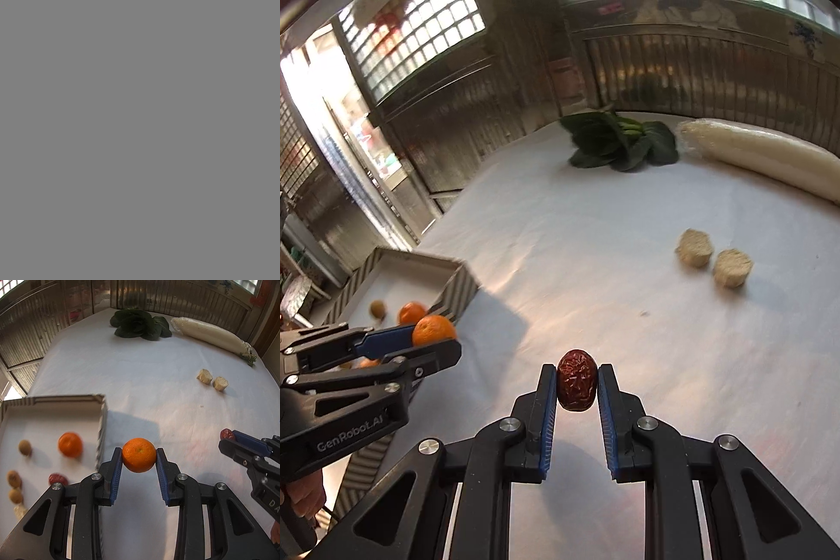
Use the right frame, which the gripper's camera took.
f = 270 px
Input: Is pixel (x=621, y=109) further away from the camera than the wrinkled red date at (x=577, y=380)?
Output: Yes
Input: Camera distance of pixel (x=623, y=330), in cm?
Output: 19.1
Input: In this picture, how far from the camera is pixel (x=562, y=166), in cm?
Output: 38.5
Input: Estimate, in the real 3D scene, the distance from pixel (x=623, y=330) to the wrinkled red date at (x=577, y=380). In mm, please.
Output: 93
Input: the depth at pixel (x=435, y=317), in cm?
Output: 16.3
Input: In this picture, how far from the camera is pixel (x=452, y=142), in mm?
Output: 768
